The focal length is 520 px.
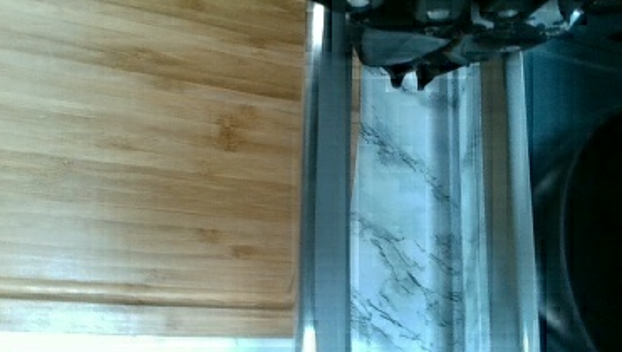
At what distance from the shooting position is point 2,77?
0.26 meters

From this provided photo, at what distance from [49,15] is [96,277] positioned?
0.14 m

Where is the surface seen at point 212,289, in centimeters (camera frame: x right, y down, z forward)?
(-5.1, 5.9, 27.1)

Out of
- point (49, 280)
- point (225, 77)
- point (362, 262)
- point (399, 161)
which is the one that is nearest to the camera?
point (49, 280)

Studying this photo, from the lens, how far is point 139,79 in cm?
27.9

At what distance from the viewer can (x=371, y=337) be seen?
1.019ft

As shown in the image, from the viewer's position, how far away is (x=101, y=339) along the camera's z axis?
0.876 feet

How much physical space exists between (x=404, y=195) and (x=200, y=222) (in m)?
0.14

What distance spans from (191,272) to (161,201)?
40 mm

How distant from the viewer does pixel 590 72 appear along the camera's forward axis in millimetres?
360

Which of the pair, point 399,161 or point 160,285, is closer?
point 160,285

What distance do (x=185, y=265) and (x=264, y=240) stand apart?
0.04 metres

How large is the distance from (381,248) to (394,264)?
1.3cm

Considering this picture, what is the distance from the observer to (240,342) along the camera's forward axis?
28.5cm

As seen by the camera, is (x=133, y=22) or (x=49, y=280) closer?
(x=49, y=280)

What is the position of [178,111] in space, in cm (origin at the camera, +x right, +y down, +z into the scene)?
(-7.2, -3.5, 28.2)

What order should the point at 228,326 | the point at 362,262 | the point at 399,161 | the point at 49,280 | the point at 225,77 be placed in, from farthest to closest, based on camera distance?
the point at 399,161 > the point at 362,262 > the point at 225,77 > the point at 228,326 > the point at 49,280

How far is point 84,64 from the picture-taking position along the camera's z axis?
272 millimetres

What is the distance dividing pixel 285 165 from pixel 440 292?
130 millimetres

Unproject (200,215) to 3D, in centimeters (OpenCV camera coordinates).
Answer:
(-5.9, 2.1, 27.5)

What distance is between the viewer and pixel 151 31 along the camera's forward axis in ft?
0.94

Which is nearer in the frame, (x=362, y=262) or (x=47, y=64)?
(x=47, y=64)

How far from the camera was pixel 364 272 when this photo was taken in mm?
318
